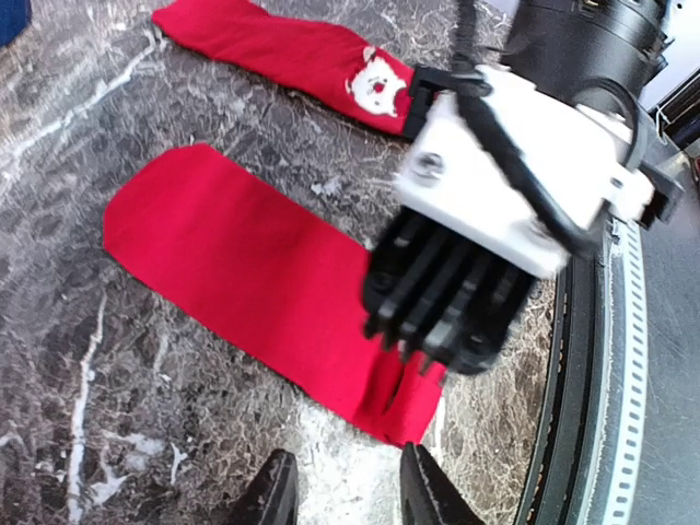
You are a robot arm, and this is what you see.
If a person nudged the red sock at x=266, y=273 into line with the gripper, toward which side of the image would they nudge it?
right
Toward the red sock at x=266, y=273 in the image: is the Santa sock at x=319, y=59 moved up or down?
down
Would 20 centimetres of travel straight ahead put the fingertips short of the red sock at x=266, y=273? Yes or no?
no
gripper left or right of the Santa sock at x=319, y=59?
right
